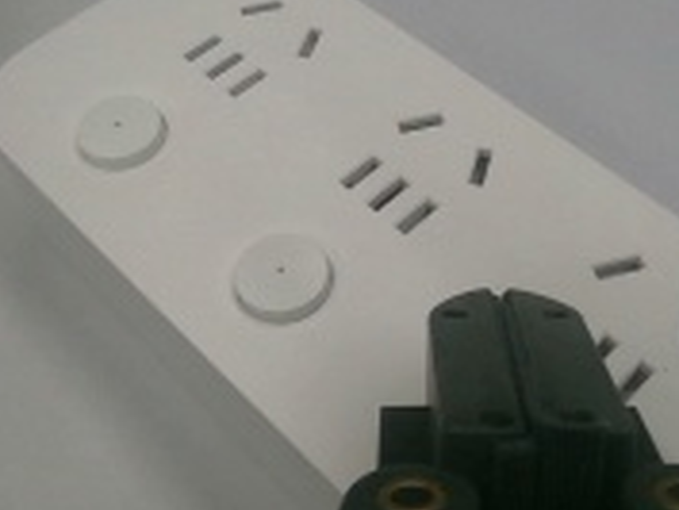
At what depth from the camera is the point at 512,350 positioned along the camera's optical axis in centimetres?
8.6

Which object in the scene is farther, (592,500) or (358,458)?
(358,458)

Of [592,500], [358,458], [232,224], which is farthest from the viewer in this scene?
[232,224]

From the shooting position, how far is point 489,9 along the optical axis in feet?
0.672

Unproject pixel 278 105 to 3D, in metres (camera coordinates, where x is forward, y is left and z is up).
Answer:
(0.149, 0.010, 0.026)

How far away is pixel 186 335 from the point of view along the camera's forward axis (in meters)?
0.126

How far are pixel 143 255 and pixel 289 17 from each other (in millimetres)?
57

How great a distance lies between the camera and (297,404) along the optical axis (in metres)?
0.117

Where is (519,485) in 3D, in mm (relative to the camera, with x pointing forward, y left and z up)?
(72, -16, -21)

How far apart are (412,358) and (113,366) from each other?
2.61 inches

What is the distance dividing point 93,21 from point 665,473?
13.6 cm

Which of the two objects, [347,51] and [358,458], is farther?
[347,51]

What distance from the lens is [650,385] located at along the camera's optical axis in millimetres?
114

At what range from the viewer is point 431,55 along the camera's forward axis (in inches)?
6.01

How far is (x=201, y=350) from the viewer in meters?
0.124

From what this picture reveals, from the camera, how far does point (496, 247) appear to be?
129 millimetres

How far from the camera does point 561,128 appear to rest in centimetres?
18.2

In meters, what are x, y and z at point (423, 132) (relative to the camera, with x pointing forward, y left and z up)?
(0.143, -0.015, 0.021)

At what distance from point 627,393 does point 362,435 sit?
0.038 meters

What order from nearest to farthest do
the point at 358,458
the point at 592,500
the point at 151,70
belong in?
the point at 592,500 → the point at 358,458 → the point at 151,70

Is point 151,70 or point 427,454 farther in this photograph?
point 151,70

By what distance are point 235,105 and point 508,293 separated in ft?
0.228
